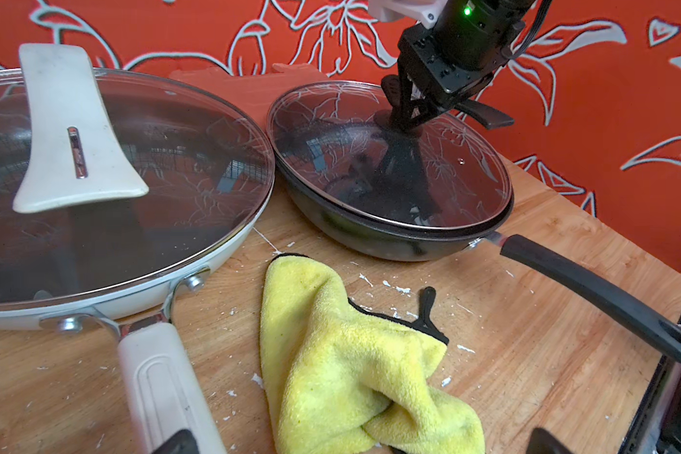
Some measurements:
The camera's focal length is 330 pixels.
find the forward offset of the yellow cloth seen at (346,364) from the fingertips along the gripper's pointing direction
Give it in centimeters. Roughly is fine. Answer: Looks like 10cm.
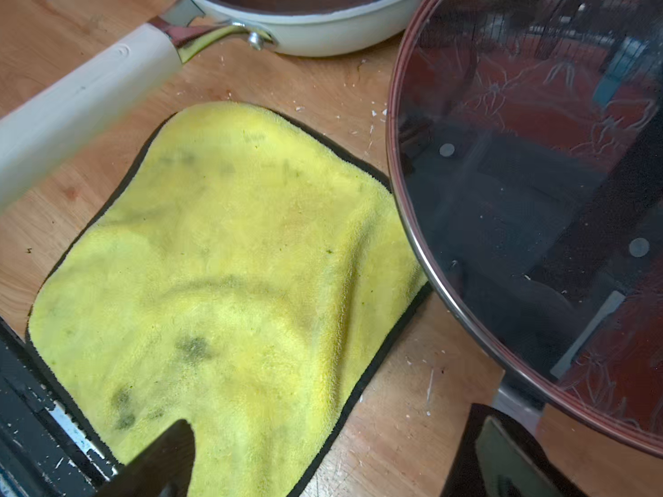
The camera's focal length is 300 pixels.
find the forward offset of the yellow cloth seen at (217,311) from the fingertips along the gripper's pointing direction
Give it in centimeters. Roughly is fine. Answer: Looks like 14cm.
